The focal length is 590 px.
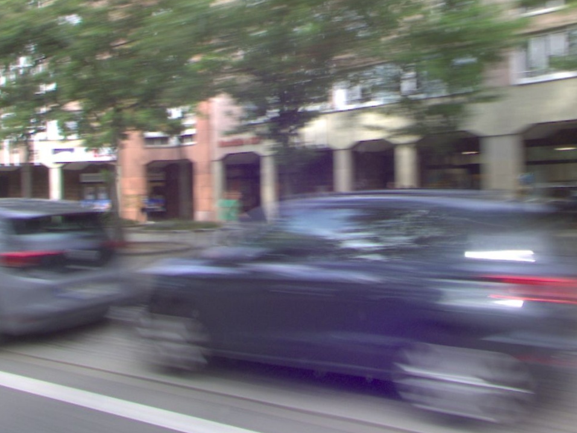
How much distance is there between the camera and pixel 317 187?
28.9 meters

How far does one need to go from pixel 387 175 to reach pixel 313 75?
15779 millimetres

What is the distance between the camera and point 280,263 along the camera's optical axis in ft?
15.0

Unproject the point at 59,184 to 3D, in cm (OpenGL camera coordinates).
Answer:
(-1311, 176, -3457)

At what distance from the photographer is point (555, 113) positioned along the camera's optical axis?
18203 mm

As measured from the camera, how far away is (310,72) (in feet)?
38.9

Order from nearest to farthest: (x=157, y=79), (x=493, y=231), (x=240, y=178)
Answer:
1. (x=493, y=231)
2. (x=157, y=79)
3. (x=240, y=178)

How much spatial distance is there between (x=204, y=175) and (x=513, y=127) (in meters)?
16.9

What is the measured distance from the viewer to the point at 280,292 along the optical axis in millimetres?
4484

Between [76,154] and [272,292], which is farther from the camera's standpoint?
[76,154]

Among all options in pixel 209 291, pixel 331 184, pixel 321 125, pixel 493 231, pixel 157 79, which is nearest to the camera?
pixel 493 231

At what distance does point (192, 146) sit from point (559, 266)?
96.0 ft

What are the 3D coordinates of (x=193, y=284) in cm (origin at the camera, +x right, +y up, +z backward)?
(-79, -55, -503)

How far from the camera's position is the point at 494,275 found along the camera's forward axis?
12.2 feet

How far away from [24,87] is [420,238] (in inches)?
783

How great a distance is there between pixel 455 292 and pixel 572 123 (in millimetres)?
17089

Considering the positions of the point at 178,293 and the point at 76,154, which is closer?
the point at 178,293

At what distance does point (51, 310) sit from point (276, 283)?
9.82 ft

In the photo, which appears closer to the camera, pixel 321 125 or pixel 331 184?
pixel 321 125

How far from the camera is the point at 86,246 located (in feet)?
22.1

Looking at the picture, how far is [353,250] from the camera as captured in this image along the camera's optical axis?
4.57 m

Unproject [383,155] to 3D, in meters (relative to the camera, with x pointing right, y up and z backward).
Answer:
(4.23, 2.59, -26.07)

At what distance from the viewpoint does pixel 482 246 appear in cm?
387
